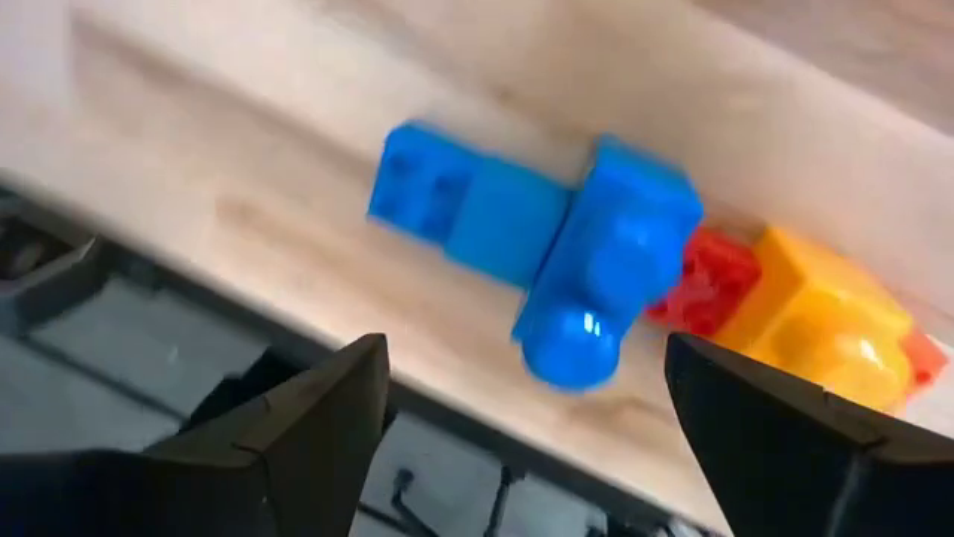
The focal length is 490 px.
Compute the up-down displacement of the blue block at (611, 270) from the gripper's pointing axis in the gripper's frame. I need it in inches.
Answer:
up 0.5
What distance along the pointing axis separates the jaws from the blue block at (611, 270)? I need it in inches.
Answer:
0.7
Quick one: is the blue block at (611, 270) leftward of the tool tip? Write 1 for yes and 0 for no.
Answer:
0
